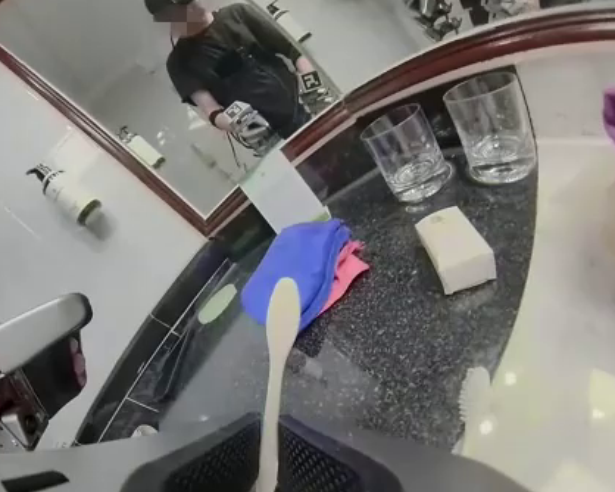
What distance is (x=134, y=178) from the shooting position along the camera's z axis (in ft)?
1.31

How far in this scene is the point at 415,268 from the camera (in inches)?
7.90

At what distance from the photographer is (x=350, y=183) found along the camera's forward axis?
421 mm

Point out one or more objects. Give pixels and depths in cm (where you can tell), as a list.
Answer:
- toothbrush [274, 358]: 10.5 cm
- clear glass cup [405, 150]

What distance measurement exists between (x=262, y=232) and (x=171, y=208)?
214 mm

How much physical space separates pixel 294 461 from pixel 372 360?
109mm

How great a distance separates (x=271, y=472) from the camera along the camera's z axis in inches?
2.77

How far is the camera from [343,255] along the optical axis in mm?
254

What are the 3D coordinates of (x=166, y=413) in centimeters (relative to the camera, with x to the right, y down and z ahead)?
(-23.8, 27.9, 25.9)

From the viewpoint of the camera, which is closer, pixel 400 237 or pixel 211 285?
pixel 400 237

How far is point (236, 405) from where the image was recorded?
0.20 meters

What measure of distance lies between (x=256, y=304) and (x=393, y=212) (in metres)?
0.21

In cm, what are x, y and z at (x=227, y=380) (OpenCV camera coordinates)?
(-10.2, 17.3, 23.9)

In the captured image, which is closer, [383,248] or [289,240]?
[383,248]

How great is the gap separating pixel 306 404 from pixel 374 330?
0.09m

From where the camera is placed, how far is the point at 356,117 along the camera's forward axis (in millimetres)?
347

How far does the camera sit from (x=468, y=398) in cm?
9.8

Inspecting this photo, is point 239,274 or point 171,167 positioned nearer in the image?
point 239,274
